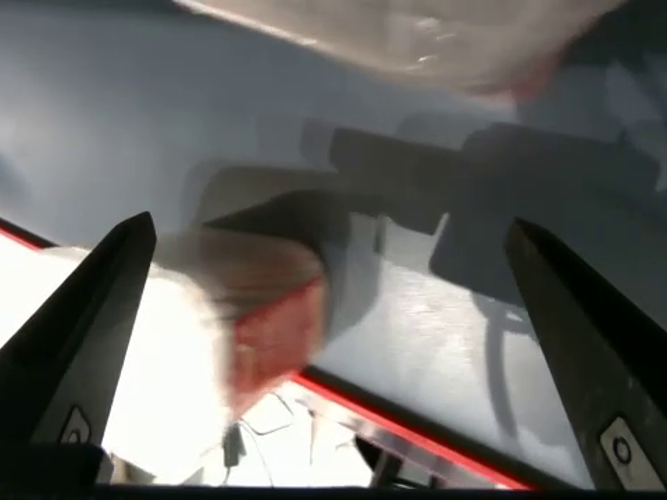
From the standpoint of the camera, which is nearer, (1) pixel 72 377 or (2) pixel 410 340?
(1) pixel 72 377

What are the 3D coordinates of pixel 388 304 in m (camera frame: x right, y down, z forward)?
(0.021, 0.021, 0.181)

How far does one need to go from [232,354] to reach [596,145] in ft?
0.40

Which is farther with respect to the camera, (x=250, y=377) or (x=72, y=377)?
(x=250, y=377)

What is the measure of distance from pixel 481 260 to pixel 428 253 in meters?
0.02

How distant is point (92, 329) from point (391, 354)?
0.12 meters

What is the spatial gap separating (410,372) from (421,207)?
0.07 m

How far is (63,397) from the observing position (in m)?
0.07

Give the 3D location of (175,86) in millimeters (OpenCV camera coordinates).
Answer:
(-71, -73, 198)

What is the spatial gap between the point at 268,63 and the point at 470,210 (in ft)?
0.31

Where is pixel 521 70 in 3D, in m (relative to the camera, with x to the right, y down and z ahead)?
(0.056, -0.054, 0.142)

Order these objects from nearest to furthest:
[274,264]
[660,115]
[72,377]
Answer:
1. [72,377]
2. [660,115]
3. [274,264]

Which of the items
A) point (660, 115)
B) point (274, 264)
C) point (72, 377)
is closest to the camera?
point (72, 377)

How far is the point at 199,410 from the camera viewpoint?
0.414 feet

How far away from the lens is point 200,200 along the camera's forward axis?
0.21m

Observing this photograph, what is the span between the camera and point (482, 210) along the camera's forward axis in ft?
0.52

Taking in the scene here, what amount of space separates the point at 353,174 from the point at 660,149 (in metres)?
0.09

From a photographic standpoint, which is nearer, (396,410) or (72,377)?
(72,377)

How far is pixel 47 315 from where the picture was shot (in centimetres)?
8.3

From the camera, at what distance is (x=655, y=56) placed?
131 mm

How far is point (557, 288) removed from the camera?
10.2 cm

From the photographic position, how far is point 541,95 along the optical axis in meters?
0.14

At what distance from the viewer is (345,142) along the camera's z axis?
173mm
